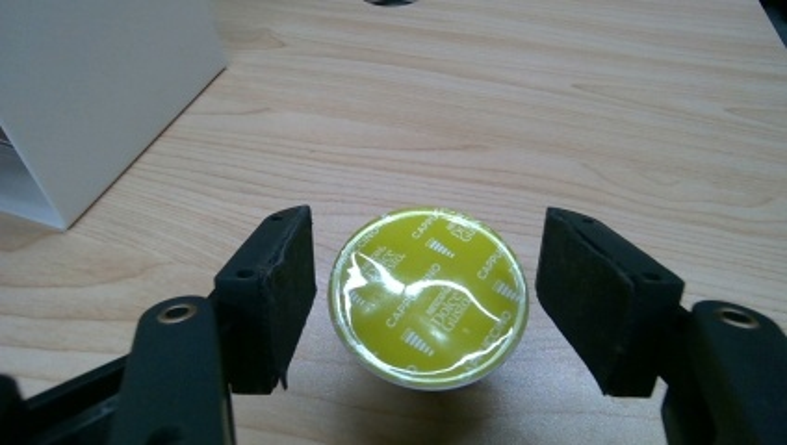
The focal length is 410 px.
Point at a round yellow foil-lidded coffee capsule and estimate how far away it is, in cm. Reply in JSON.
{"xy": [427, 292], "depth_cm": 9.1}
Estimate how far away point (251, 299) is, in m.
0.07
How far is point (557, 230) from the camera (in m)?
0.09
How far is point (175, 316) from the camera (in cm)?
6.7
